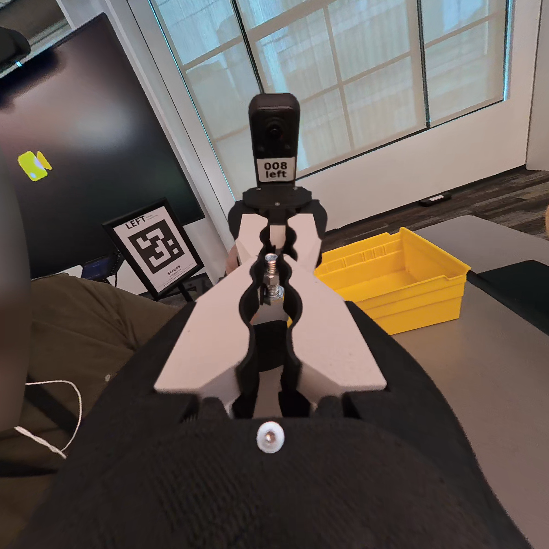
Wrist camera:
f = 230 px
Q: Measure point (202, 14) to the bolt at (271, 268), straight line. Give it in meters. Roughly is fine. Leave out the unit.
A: 3.2
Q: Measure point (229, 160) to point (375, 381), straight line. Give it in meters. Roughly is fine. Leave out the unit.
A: 3.0
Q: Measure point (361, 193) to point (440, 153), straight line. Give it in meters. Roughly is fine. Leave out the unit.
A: 0.9
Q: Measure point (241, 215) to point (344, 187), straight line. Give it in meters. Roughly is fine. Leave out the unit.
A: 2.8
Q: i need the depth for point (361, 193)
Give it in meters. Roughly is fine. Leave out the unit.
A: 2.7
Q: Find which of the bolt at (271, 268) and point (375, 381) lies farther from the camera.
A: bolt at (271, 268)
